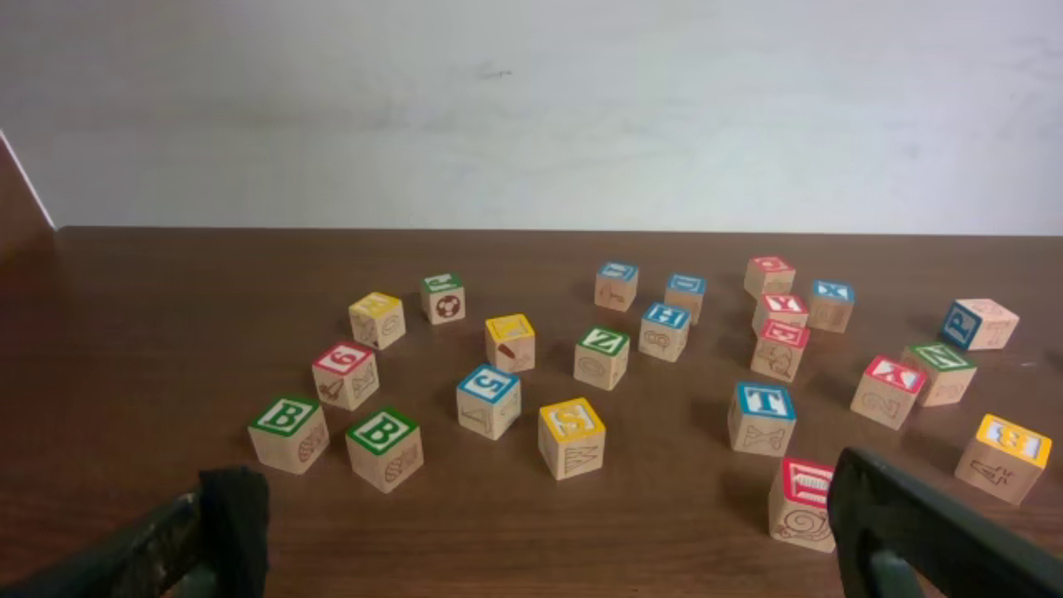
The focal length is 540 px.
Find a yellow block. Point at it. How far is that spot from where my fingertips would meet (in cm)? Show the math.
Where the fingertips would meet: pixel (527, 490), depth: about 9.5 cm
Yellow block: pixel (573, 422), depth: about 30.6 cm
Ahead = object depth - fingertip depth = 30.6 - 9.5 = 21.1 cm
Right of the fingertips: about 2.4 cm
Down from the fingertips: about 3.6 cm
Straight-line distance = sqrt(ahead^2 + right^2 + down^2) = sqrt(21.1^2 + 2.4^2 + 3.6^2) = 21.5 cm
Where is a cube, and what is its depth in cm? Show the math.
Position in the image: (386, 449)
Edge pixels: (356, 470), (415, 424)
Size in the image = sqrt((415 - 356)^2 + (470 - 424)^2) = 75 px
Real size: about 4.2 cm
Depth = focal length * real size / size in the image = 540 * 4.2 / 75 = 30.2 cm
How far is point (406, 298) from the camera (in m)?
0.483
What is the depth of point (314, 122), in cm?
56.4
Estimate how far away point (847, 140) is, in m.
0.570
